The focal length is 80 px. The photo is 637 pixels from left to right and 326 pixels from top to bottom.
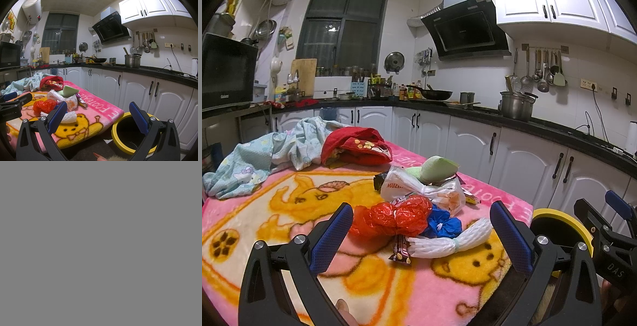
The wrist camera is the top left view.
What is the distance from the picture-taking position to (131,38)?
1171 millimetres

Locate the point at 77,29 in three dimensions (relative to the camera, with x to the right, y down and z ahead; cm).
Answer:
(-68.0, -173.7, 203.7)

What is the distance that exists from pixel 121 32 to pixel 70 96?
4.763 feet

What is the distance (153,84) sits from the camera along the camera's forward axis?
535 millimetres

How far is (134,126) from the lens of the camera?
1.213 feet

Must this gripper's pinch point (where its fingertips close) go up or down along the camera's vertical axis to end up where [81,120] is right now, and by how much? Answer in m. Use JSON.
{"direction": "down", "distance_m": 0.115}

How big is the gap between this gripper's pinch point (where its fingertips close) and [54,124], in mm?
83

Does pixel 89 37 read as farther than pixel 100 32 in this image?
Yes

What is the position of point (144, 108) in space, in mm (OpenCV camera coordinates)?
(455, 272, 619)

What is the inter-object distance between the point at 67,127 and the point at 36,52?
231.0 cm

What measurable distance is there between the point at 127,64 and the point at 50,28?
8.289ft

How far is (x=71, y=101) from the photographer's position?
31.9cm

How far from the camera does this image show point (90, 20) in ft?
7.04

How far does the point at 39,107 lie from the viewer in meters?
0.22

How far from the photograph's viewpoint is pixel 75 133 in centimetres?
19.3

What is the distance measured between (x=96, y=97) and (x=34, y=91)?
529mm

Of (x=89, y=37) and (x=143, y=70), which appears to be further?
(x=89, y=37)

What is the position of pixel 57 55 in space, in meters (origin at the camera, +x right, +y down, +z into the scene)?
(-1.213, -0.747, 1.907)

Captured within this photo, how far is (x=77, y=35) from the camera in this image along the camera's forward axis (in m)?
2.08

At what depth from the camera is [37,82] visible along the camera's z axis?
50.7 centimetres

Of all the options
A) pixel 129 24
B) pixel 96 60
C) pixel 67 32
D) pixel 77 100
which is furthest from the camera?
pixel 67 32

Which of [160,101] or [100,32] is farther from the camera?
[100,32]

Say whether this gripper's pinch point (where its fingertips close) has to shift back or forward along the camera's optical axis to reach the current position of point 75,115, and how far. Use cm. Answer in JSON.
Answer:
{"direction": "forward", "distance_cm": 11.0}

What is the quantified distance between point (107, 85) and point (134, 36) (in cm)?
103.3

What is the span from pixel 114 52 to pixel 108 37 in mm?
388

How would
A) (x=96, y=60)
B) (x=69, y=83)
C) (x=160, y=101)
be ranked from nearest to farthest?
1. (x=160, y=101)
2. (x=69, y=83)
3. (x=96, y=60)

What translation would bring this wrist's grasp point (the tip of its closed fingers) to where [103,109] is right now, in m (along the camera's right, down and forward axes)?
(0.025, 0.099, 0.218)
